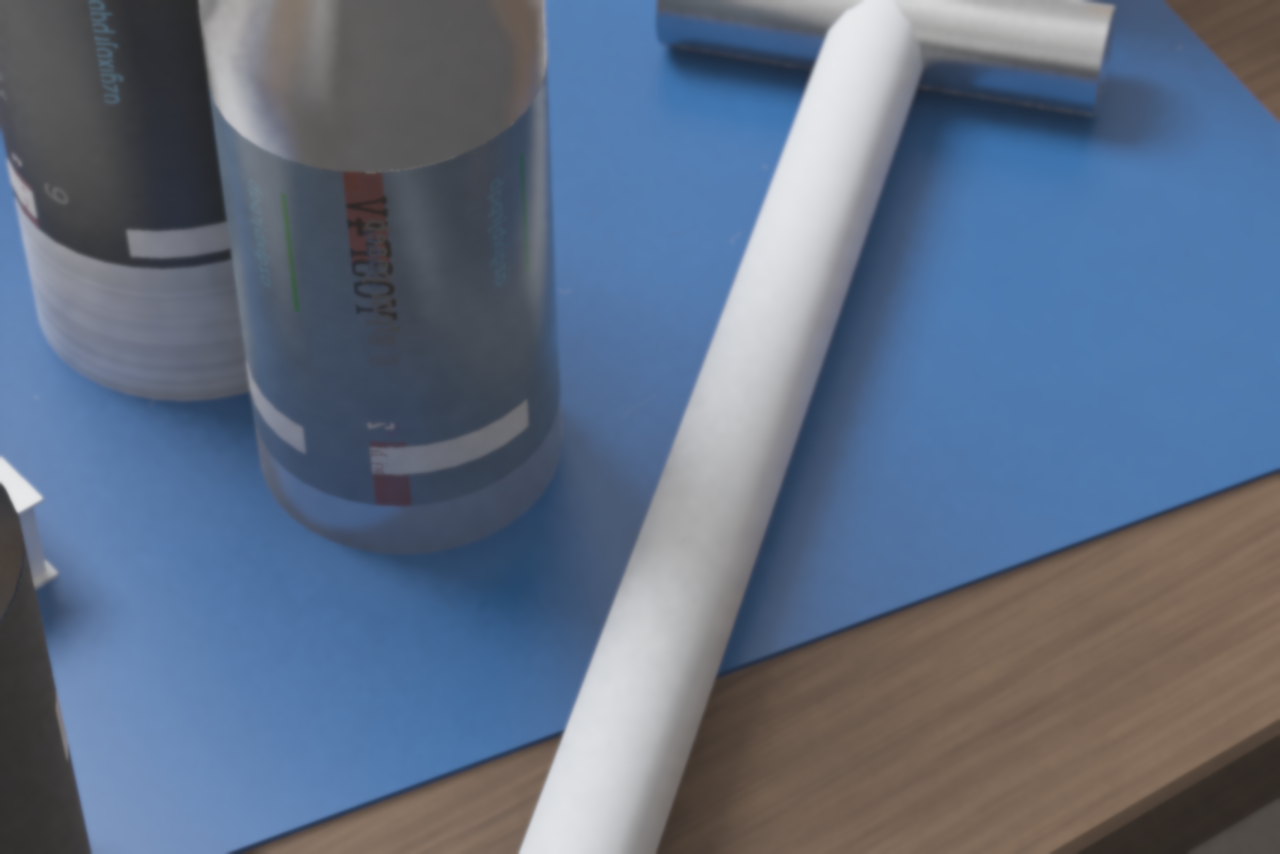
(1) what's the gap in depth from the spot at 253,300 to the spot at 773,19
In inches, please.
Solution: 5.1
(2) Estimate how far from the lens the spot at 39,8 is. In inches, please.
Solution: 25.5
(3) What is the depth value of the spot at 211,193, in inches?
Solution: 26.8
(4) For this image, determine the depth of the spot at 174,296. In inches, please.
Solution: 27.5
